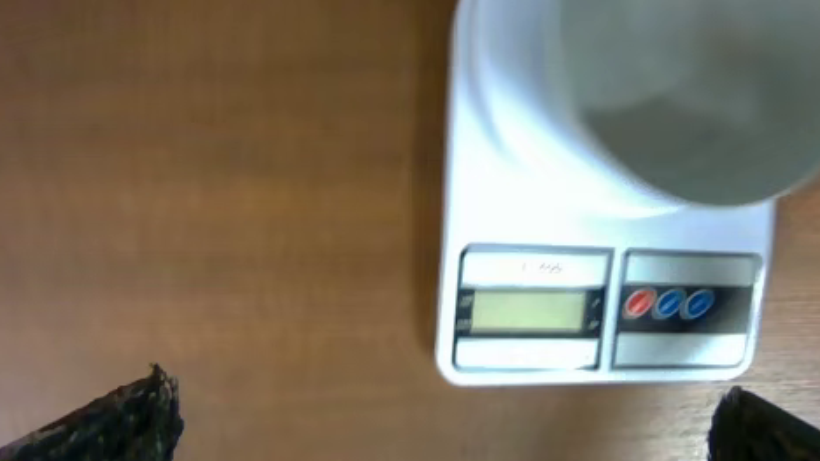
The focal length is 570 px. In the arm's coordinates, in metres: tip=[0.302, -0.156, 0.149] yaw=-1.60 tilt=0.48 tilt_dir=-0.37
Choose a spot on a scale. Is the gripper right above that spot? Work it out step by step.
Scale: at (603, 283)
Where the gripper would land: (389, 287)
Error right in the picture ≈ 0.093 m
Error up in the picture ≈ 0.004 m
Picture right, in the arm's axes = (cos(yaw), sin(yaw)) = (cos(-1.60), sin(-1.60)) = (-0.029, -1.000)
Picture up, in the arm's axes = (-sin(yaw), cos(yaw)) = (1.000, -0.029)
Move = error right * picture right + error up * picture up = 0.093 * (-0.029, -1.000) + 0.004 * (1.000, -0.029) = (0.001, -0.093) m
Target = tip + move = (0.302, -0.156) + (0.001, -0.093) = (0.303, -0.249) m
Length of the move = sqrt(0.001^2 + (-0.093)^2) = 0.093 m
Lined up (within 0.02 m)? 0.093 >= 0.02, so no
